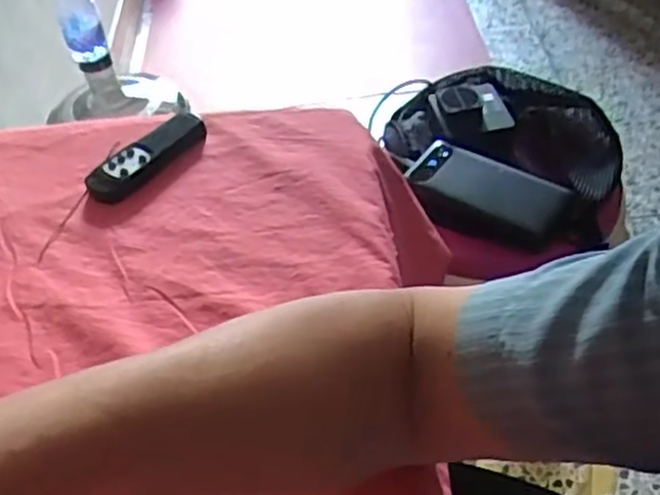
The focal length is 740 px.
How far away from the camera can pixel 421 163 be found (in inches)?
29.44

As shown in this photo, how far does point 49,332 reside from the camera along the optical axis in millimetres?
515

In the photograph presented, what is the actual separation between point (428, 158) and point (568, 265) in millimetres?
414

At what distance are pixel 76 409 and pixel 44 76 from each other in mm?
1260

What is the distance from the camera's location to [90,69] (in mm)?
1299

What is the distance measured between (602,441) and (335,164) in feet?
1.19

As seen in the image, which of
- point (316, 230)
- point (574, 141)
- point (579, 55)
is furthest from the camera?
point (579, 55)

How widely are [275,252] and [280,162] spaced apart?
3.98 inches

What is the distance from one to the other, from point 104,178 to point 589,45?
2064 millimetres

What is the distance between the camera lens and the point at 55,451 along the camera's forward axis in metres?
0.24

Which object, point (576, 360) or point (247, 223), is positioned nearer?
point (576, 360)

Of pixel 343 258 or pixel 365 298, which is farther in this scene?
pixel 343 258

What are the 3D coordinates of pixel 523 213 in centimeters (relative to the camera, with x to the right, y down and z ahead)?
(18.4, -3.3, 69.8)

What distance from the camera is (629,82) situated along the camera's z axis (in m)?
2.03

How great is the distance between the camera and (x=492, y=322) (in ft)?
1.12

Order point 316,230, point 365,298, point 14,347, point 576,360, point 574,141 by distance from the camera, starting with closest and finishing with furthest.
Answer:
1. point 576,360
2. point 365,298
3. point 14,347
4. point 316,230
5. point 574,141

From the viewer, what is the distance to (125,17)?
2.42 metres

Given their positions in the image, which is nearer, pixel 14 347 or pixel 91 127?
pixel 14 347

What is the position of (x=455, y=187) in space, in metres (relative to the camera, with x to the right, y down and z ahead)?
(0.122, -0.058, 0.712)

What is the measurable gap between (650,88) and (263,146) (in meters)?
1.70

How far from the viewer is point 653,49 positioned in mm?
2320

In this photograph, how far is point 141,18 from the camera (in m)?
2.52

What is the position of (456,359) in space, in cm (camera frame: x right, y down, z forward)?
(6.0, 5.3, 34.8)
